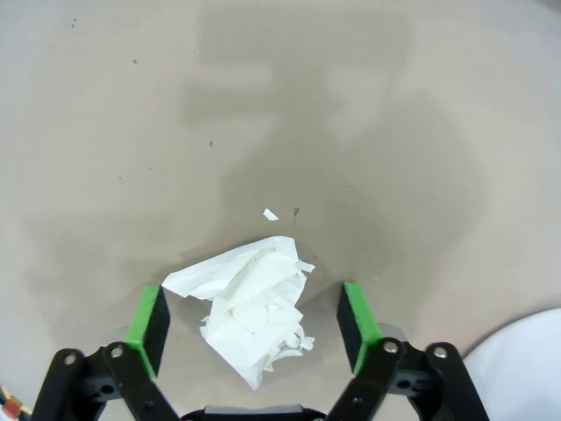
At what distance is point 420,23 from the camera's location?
0.315ft

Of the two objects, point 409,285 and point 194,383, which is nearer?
point 409,285

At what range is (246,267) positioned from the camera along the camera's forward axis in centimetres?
12.0

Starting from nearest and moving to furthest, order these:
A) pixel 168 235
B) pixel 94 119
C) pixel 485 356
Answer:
pixel 94 119 < pixel 168 235 < pixel 485 356

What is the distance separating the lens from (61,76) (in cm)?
10.4

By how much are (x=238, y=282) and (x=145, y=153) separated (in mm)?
64

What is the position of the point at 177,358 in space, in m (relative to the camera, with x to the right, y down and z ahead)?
(-0.060, 0.081, 0.167)

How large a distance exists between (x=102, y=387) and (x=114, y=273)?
0.069 meters

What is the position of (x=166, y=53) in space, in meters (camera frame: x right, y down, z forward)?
(-0.042, -0.061, 0.103)

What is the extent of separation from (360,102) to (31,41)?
0.485 ft

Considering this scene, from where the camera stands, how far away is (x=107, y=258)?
0.458ft

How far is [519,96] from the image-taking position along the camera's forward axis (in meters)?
0.104

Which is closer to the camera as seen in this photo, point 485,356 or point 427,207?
point 427,207

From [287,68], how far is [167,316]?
11.6 centimetres

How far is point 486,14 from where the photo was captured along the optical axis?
9.1cm

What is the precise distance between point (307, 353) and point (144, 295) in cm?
9.1

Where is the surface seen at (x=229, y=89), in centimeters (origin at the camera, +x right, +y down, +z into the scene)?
(-1.9, -4.7, 10.9)

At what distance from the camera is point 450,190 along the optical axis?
0.123 meters

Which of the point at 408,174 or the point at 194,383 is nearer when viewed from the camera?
the point at 408,174

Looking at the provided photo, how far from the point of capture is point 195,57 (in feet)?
0.340

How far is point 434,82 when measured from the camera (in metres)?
0.105

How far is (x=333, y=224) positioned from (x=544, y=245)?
0.416 feet

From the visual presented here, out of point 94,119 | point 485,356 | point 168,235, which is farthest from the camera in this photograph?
point 485,356
